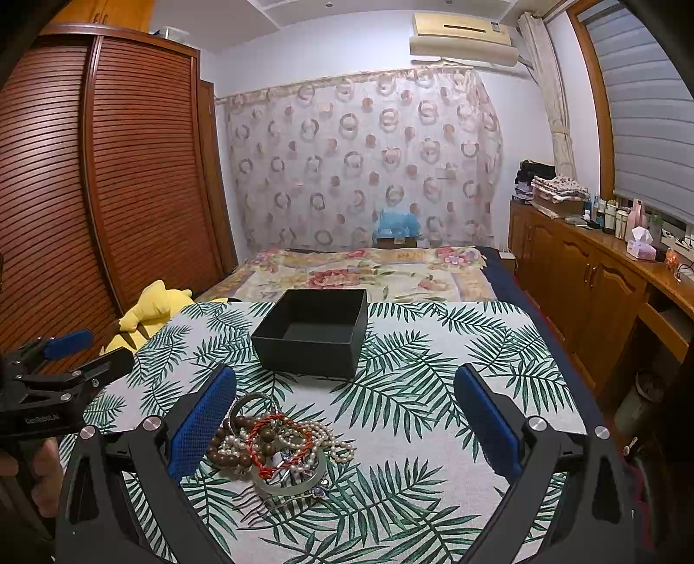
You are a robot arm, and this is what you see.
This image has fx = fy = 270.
At what distance from the camera does the spot at (310, 326) appear? Use a full sentence.
The range from the camera to the spot at (310, 326) is 0.42 metres.

Which is nearer in depth, the spot at (282, 411) or the spot at (551, 287)? Use a full sentence.
Looking at the spot at (282, 411) and the spot at (551, 287), the camera sits closer to the spot at (282, 411).

Which is nearer to us in this shot, the spot at (223, 170) or the spot at (476, 91)? Use a full sentence.
In this photo, of the spot at (223, 170) and the spot at (476, 91), the one closer to the camera is the spot at (476, 91).

I need to know: is the spot at (127, 337) over 0.3 metres from the camera? Reply YES or NO.
YES

How far off is the spot at (276, 73) from whoever took this picture? Use a full sentence.
The distance between the lens and the spot at (276, 73) is 1.67 metres.

